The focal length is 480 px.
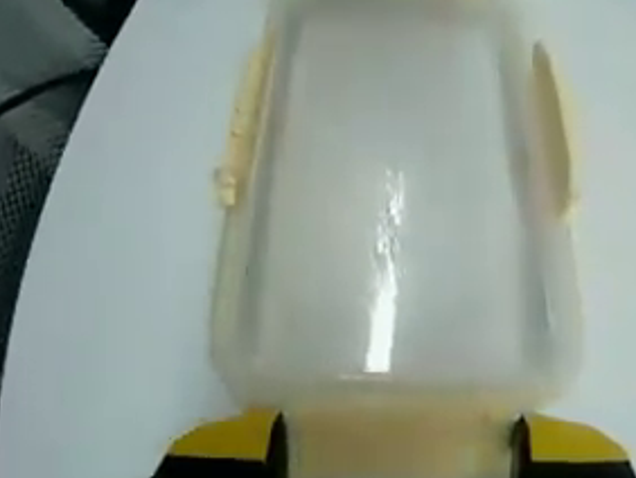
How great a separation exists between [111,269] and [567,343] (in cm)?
16.5

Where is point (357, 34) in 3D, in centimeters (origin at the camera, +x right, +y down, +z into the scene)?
(1.5, -8.6, 18.8)

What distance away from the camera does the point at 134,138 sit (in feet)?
0.620

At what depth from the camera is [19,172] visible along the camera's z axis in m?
0.191

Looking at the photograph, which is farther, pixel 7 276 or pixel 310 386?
pixel 7 276

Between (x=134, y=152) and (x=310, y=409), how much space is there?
4.88 inches

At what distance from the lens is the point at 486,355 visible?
0.141m

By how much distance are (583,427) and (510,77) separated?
5.69 inches

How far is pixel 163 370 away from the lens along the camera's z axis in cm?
15.4

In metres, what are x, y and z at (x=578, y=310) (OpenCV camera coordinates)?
(0.090, 0.027, 0.148)

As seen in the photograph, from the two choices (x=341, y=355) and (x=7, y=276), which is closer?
(x=341, y=355)

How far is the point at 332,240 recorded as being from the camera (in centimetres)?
15.8

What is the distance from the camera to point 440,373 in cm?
13.8

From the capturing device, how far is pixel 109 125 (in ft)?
0.631

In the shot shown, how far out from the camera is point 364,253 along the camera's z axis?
15.4cm

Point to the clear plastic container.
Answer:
(393, 186)

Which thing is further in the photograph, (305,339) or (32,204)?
(32,204)
